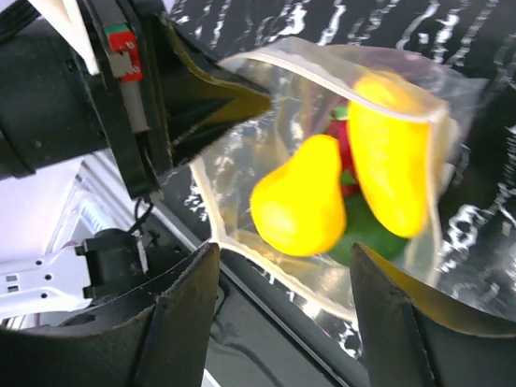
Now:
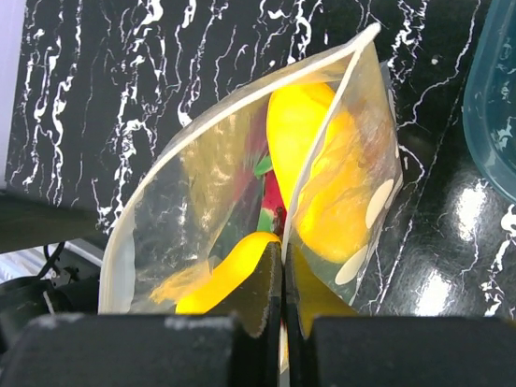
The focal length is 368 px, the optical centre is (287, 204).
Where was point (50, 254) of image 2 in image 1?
[139, 216]
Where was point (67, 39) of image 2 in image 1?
[207, 30]
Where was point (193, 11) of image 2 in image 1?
[331, 34]
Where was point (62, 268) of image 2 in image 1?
[146, 231]
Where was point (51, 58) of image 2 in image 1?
hidden
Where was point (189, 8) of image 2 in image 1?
[329, 30]
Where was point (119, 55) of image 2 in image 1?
hidden
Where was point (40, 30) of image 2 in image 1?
[185, 17]
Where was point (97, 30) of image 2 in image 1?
[237, 29]
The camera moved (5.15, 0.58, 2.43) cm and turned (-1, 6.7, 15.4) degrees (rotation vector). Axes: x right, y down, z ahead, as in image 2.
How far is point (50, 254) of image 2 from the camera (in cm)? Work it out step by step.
In image 1: (139, 216)
Lens distortion: small
Without the rotation = (139, 216) rotated by (1, -6.7, -15.4) degrees = (95, 257)
Parallax in x = 95 − 50 = 45 px
Pixels from centre = 95 − 287 = -192 px
Depth = (focal length × move right − pixels from centre × move ahead) ÷ parallax = (368 × 5.15 − (-192) × 2.43) ÷ 45 = (1895.2 − (-466.56)) ÷ 45 = 2361.76 ÷ 45 = 52.5 cm
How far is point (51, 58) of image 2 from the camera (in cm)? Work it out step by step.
In image 1: hidden, so can't triangulate
Depth by eye ≈ 50.2 cm
